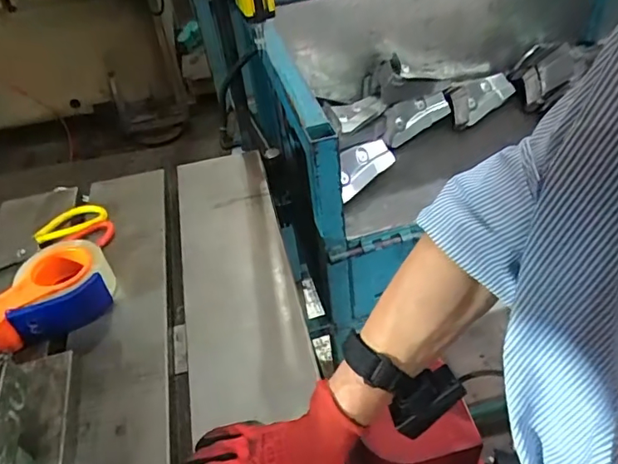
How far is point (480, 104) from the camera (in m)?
1.330
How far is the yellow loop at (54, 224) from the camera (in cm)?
79.3
